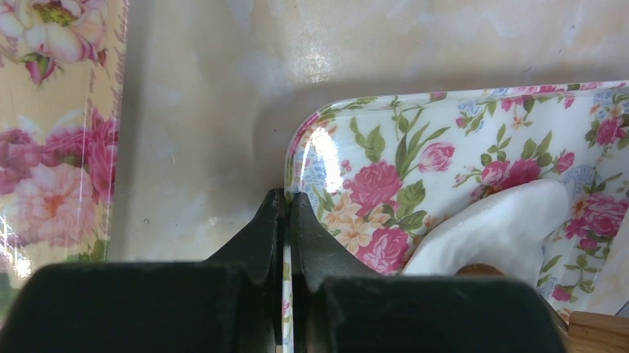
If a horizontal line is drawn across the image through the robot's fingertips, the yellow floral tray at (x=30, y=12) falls above it.
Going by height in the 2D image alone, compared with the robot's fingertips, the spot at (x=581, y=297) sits lower.
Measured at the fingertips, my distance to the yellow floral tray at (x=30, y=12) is 10.7 centimeters.
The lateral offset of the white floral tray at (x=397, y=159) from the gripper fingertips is 5.0 centimeters right.
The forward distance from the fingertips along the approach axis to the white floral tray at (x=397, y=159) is 2.0 centimeters.
